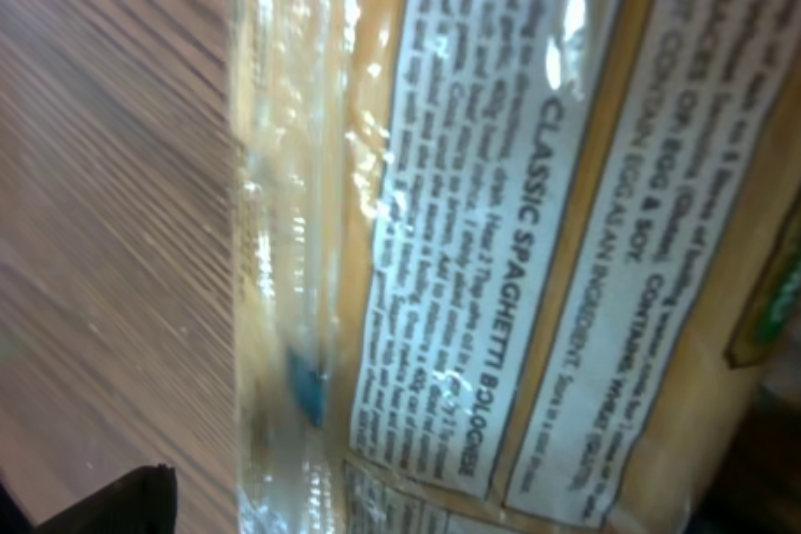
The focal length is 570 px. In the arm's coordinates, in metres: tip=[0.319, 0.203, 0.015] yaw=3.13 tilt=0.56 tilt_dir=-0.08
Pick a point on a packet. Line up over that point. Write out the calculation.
Packet: at (554, 160)
Where the gripper would land: (409, 500)
Error right in the picture ≈ 0.022 m
Error up in the picture ≈ 0.059 m
Picture right, in the arm's axes = (cos(yaw), sin(yaw)) = (cos(3.13), sin(3.13)) = (-1.000, 0.012)
Picture up, in the arm's axes = (-sin(yaw), cos(yaw)) = (-0.012, -1.000)
Move = error right × picture right + error up × picture up = 0.022 × (-1.000, 0.012) + 0.059 × (-0.012, -1.000) = (-0.023, -0.059) m
New position = tip + move = (0.319, 0.203) + (-0.023, -0.059) = (0.296, 0.144) m
Distance to move = √((-0.023)² + (-0.059)²) = 0.063 m
Lined up already (within 0.02 m)? 0.063 ≥ 0.02, so no
